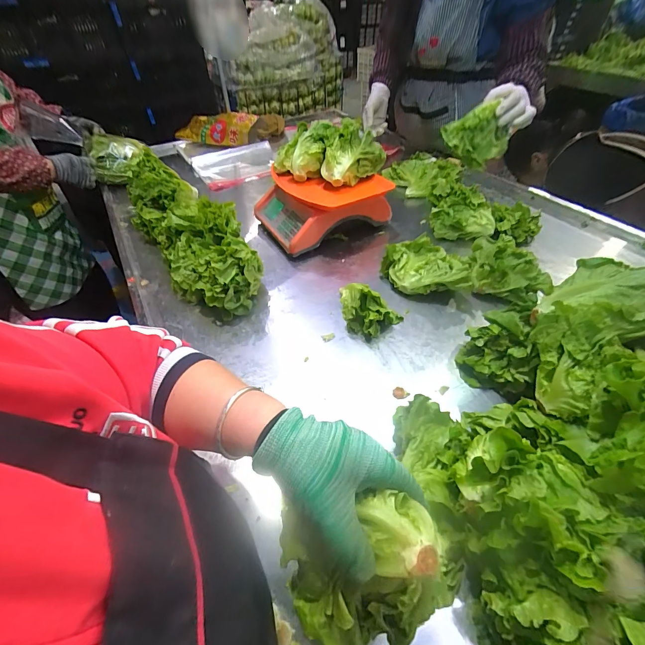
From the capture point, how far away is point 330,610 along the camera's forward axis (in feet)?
0.821

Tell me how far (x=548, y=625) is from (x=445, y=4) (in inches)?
49.46

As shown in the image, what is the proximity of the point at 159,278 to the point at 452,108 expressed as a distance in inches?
39.71

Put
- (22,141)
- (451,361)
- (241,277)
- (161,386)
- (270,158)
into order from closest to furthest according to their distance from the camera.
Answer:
(161,386)
(451,361)
(241,277)
(22,141)
(270,158)

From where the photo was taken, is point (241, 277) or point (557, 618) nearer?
point (557, 618)

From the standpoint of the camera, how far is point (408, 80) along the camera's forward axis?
1.094 m

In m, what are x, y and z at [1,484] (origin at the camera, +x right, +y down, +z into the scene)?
(-0.140, 0.071, 0.146)

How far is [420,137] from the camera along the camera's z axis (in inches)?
47.43

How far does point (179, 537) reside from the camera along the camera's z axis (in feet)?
0.649

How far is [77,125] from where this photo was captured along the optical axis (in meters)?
1.161

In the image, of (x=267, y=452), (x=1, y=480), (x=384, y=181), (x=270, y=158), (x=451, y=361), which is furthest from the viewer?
(x=270, y=158)

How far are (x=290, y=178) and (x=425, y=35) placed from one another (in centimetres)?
57.3

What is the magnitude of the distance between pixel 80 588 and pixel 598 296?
0.589m

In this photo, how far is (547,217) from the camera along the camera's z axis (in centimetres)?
89.5

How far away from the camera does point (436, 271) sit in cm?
69.3

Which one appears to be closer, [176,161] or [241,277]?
[241,277]

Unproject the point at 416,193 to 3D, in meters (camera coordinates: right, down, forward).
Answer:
(0.295, -0.402, 1.045)

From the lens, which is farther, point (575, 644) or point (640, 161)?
point (640, 161)

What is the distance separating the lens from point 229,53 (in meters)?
1.834

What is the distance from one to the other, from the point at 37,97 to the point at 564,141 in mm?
1814

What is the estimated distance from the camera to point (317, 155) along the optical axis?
33.21 inches

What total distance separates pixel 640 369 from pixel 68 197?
229.9 cm

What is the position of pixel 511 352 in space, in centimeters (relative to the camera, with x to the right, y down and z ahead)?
(28.5, 4.5, 50.3)
